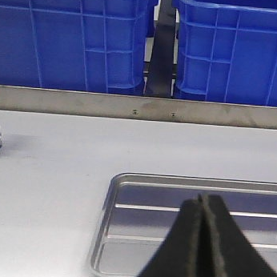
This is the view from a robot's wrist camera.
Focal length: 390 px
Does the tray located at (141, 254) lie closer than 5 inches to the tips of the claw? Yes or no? No
